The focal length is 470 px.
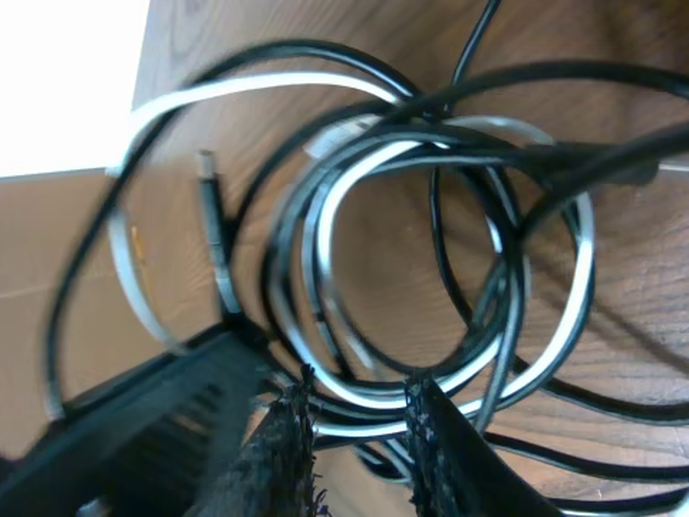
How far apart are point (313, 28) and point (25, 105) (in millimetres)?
624

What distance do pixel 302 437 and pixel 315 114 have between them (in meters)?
0.253

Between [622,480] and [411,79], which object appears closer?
[622,480]

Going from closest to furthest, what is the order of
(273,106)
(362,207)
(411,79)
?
1. (411,79)
2. (362,207)
3. (273,106)

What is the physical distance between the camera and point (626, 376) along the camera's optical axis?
170 mm

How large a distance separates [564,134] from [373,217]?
0.411 feet

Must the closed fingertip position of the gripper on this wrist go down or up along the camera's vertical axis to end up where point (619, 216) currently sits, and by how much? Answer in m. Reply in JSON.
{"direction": "up", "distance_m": 0.049}

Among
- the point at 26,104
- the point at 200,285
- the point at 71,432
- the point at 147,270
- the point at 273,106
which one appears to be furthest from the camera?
the point at 147,270

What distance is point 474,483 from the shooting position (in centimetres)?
5.6

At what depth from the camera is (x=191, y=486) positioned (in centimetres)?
13.5

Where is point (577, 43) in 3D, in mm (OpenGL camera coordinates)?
(81, 74, -160)

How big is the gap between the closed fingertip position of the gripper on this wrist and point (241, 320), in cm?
6.0

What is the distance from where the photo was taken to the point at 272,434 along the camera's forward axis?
0.077 metres

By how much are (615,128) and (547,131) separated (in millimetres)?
25

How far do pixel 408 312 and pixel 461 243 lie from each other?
62 millimetres

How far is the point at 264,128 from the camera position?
37.4 centimetres

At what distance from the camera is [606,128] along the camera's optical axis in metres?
0.158

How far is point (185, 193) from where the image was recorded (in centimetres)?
59.8

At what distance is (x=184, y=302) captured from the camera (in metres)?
0.723

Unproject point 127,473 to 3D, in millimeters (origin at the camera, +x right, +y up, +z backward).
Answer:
(-60, -59, -127)

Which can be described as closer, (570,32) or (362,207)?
(570,32)

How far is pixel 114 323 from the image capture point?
2.934ft

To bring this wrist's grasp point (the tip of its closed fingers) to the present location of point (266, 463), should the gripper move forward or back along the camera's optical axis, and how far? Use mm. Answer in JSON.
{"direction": "back", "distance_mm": 26}

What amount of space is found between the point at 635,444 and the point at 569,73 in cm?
13.7

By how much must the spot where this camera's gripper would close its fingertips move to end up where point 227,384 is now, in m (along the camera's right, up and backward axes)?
(-0.034, -0.003, -0.042)

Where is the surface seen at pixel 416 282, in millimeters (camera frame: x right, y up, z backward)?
(40, -13, -256)

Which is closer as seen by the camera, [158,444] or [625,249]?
[158,444]
